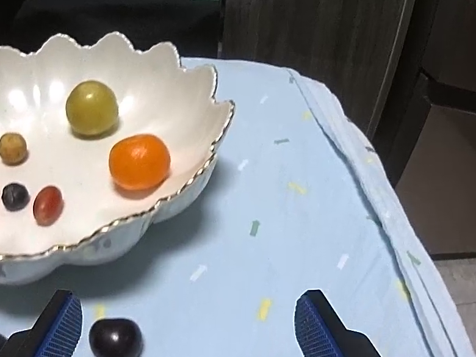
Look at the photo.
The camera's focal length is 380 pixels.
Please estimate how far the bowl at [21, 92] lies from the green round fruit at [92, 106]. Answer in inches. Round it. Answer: 4 inches
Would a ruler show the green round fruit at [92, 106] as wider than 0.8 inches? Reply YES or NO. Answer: YES
